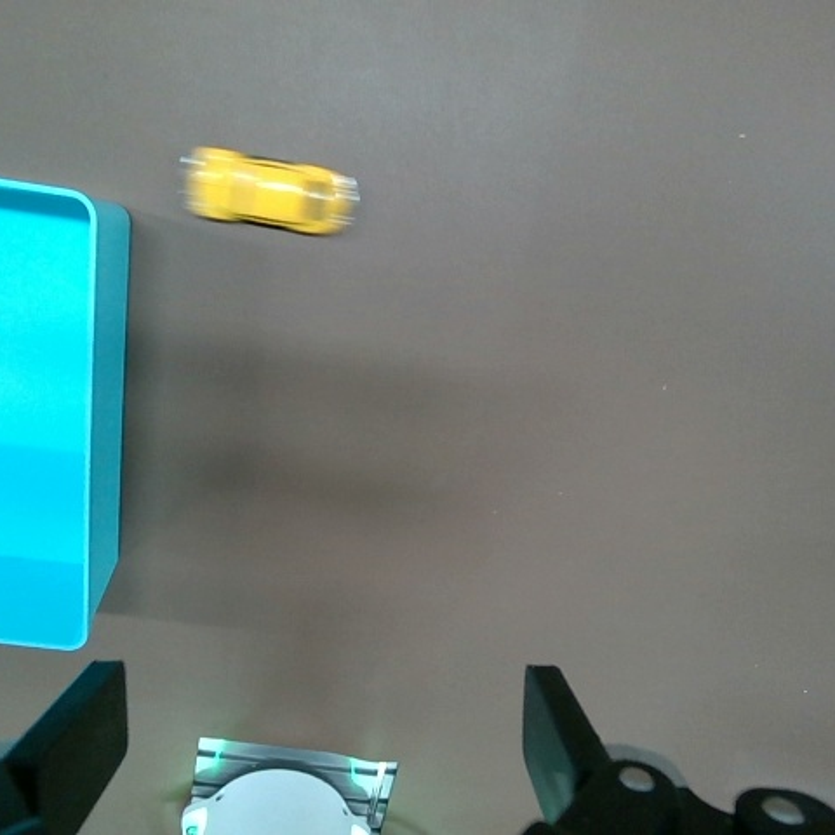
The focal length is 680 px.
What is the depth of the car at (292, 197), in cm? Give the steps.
Actual size ≈ 12.3 cm
Endpoints: (187, 178), (355, 209)
Size in the image = √((355 - 187)² + (209 - 178)²) = 171 px
Depth = focal length · actual size / size in the image = 680 · 12.3 / 171 = 48.9 cm
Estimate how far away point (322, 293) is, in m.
0.514
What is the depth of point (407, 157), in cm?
48.6
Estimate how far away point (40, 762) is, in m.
0.114
